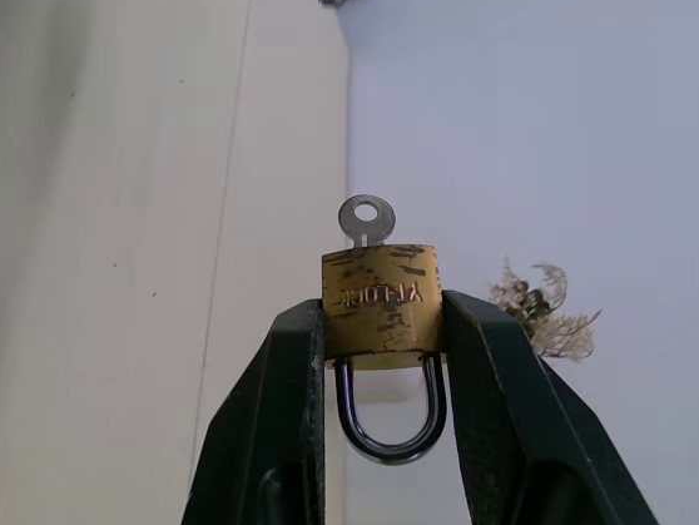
**Question:** So which is further, the surface at (x=213, y=232) or the brass padlock at (x=381, y=301)?
**Answer:** surface at (x=213, y=232)

**Question:** whether the surface at (x=223, y=217) is farther from the viewer than the surface at (x=25, y=64)
**Answer:** yes

**Question:** Checking: how far is the surface at (x=129, y=266) from my camera right now in inches? Number only.
**Answer:** 9.8

**Question:** From the brass padlock at (x=381, y=301), how far is the surface at (x=203, y=337) in inches? Number only.
**Answer:** 9.7

**Question:** From where the camera stands, is the surface at (x=203, y=337) or the surface at (x=206, y=451) closer?
**Answer:** surface at (x=206, y=451)

**Question:** Give the depth of the surface at (x=348, y=83) relative to the camera. Report lengths in inches. Number only.
**Answer:** 29.3

**Question:** Quick check: how far is the surface at (x=223, y=217) from the surface at (x=129, y=266) in inches? Number only.
**Answer:** 4.4

**Question:** How far is the surface at (x=206, y=451) located from the surface at (x=348, y=83) in inches? Number only.
**Answer:** 29.3

